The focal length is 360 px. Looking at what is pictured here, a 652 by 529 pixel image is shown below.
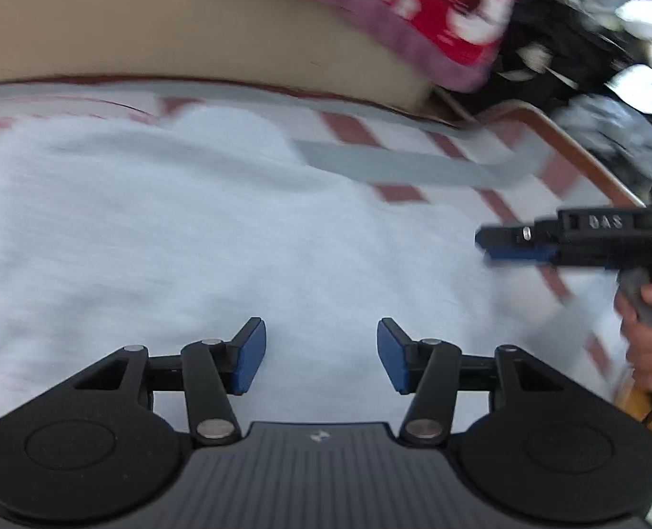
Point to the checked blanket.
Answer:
(413,168)

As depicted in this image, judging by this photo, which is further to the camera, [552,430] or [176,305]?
[176,305]

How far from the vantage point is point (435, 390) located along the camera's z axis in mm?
78

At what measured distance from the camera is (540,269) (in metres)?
0.37

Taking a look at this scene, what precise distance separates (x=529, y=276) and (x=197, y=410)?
379 millimetres

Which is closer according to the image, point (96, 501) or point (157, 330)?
point (96, 501)

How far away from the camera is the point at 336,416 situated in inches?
6.42

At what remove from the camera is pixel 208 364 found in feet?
0.30

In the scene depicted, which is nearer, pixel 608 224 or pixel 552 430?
pixel 552 430

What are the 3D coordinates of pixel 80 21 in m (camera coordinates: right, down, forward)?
(-0.186, -0.183, 0.170)

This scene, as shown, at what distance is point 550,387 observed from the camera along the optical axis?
75 millimetres

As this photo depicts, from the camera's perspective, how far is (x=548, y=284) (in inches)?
14.11

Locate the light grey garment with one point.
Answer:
(180, 244)

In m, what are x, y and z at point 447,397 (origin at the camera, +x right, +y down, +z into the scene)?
(0.028, 0.031, 0.075)

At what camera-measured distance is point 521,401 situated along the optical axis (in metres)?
0.07

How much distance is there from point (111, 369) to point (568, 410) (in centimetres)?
11.4

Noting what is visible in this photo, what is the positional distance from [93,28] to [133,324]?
0.753 ft

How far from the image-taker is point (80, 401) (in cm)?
6.0

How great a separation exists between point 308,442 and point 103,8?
11.76 inches
